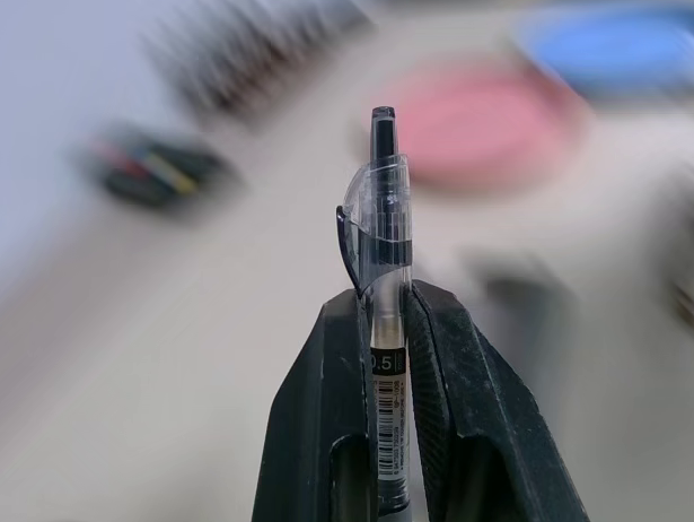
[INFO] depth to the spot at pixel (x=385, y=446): 94 millimeters
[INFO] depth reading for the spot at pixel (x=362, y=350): 71 millimeters
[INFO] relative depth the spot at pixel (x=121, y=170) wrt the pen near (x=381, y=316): 456 millimeters
